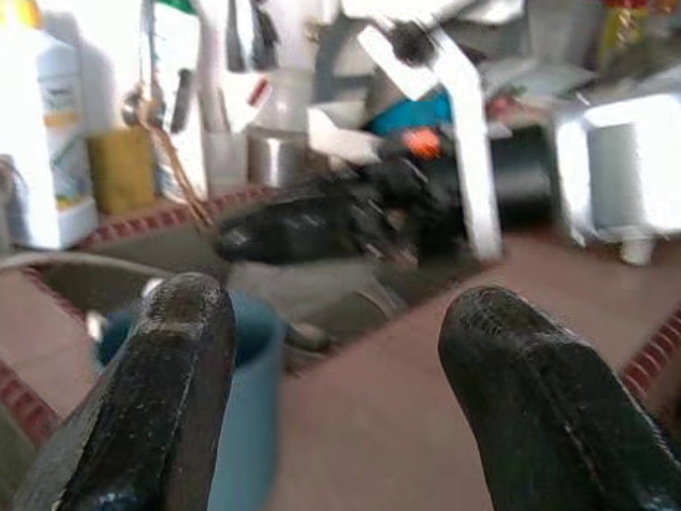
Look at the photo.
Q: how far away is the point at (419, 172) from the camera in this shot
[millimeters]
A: 268 mm.
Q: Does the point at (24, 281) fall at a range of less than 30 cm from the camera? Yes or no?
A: No.
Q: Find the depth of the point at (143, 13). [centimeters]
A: 62.6 cm.
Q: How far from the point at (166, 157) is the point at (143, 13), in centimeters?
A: 16.1 cm.
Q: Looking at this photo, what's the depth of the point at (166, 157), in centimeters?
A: 69.7 cm.
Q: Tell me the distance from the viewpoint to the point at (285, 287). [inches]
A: 27.2 in.
